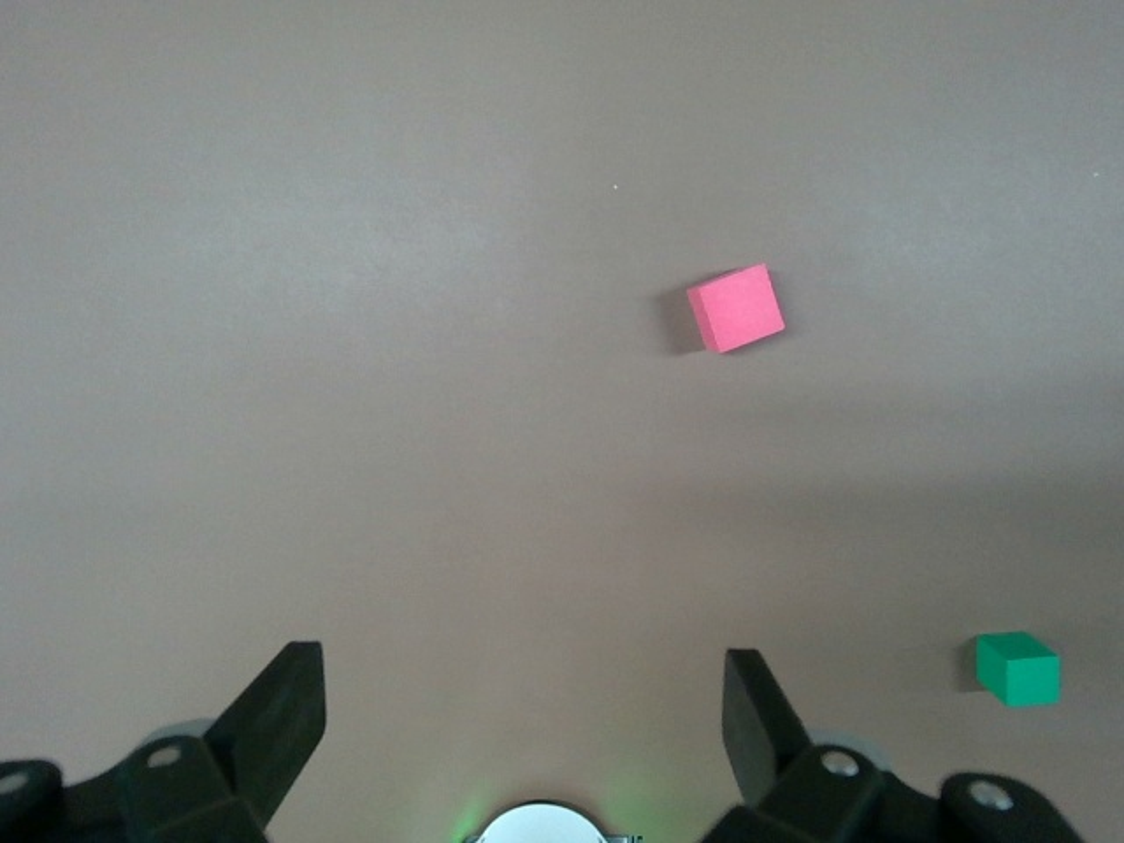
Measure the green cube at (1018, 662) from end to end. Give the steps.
Real span ≈ 6.9 cm
Endpoints: (1018, 633), (1018, 705)
Apparent span = 705 - 633 = 72 px
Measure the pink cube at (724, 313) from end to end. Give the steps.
Real span ≈ 6.5 cm
Endpoints: (698, 322), (773, 297)
Apparent span = sqrt((773 - 698)^2 + (322 - 297)^2) = 79 px
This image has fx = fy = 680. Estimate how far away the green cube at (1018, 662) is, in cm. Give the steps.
Distance from the camera = focal length * real span / apparent span = 680 * 6.9 / 72 = 65.2 cm
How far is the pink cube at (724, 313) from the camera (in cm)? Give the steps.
Distance from the camera = focal length * real span / apparent span = 680 * 6.5 / 79 = 55.9 cm
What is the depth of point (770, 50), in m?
0.59
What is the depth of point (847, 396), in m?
0.64
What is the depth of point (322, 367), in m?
0.64
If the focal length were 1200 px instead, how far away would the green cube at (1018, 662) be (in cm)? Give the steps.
Distance from the camera = focal length * real span / apparent span = 1200 * 6.9 / 72 = 115.0 cm
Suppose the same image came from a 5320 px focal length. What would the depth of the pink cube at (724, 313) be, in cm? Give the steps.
Distance from the camera = focal length * real span / apparent span = 5320 * 6.5 / 79 = 437.7 cm
